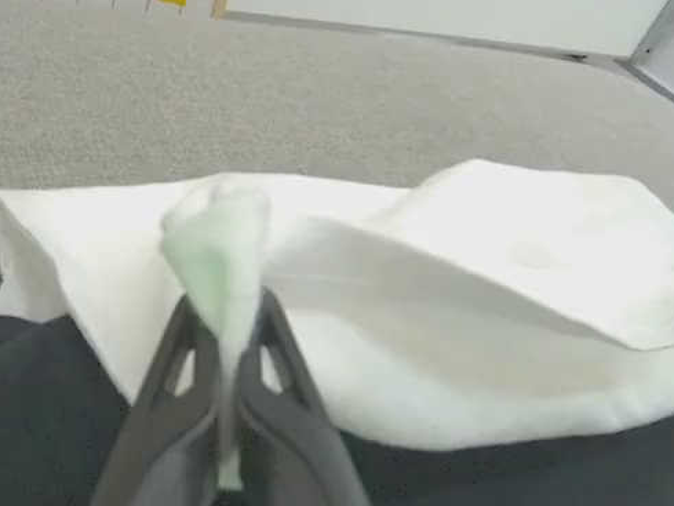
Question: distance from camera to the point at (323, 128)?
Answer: 38.0 centimetres

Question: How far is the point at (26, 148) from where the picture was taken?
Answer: 27.8 centimetres

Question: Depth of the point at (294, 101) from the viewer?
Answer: 39.1 centimetres

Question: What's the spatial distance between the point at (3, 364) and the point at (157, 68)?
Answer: 23.2 centimetres

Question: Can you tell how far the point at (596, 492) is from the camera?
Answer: 25.4 centimetres

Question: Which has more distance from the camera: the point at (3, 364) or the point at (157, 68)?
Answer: The point at (157, 68)

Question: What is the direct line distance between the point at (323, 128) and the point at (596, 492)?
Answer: 22.0 centimetres

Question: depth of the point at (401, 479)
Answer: 22.8 centimetres

